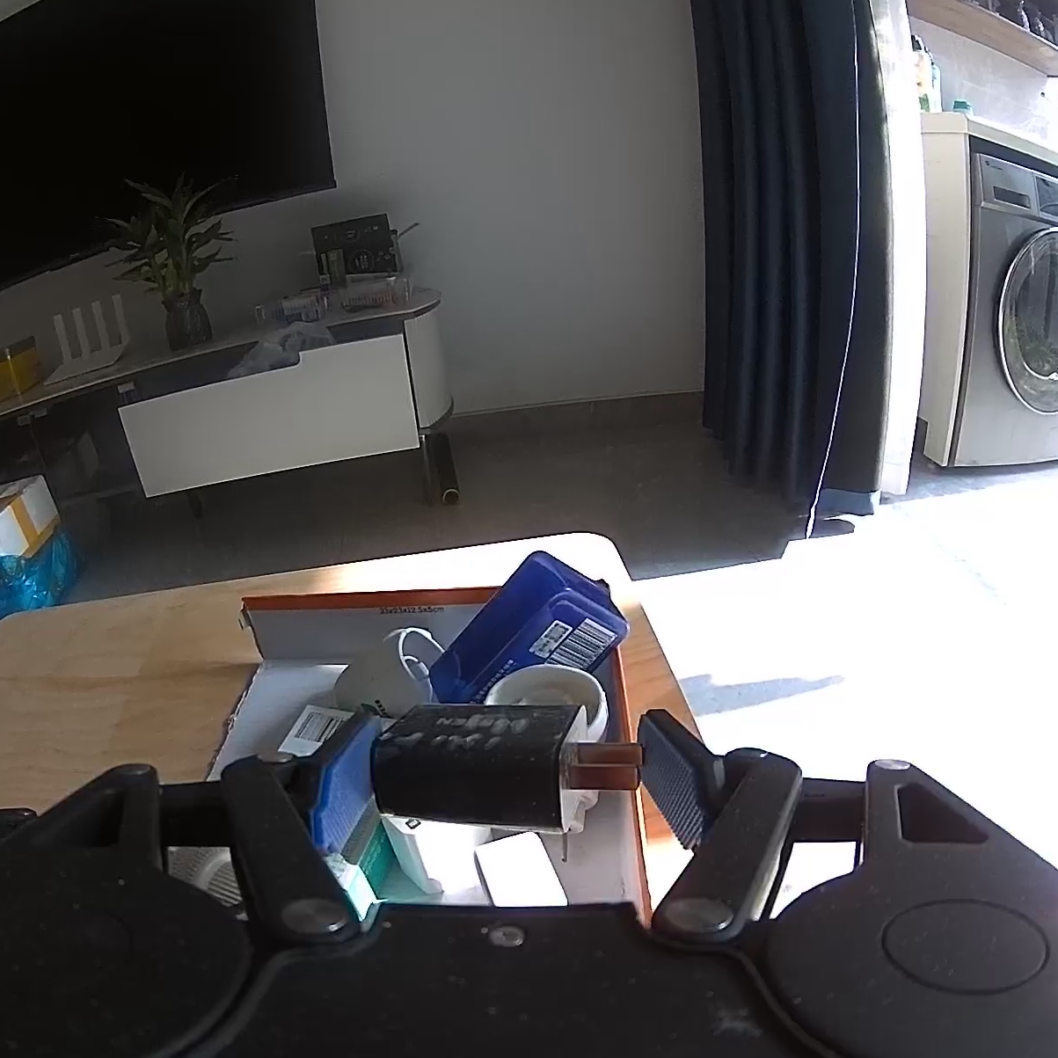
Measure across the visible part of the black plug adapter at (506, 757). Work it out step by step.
Actual size ≈ 2.5 cm
Edge pixels: (506, 705), (506, 831)
Size in pixels = 831 - 705 = 126 px
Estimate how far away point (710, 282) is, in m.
1.418
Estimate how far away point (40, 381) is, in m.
1.365
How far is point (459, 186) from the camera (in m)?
1.347
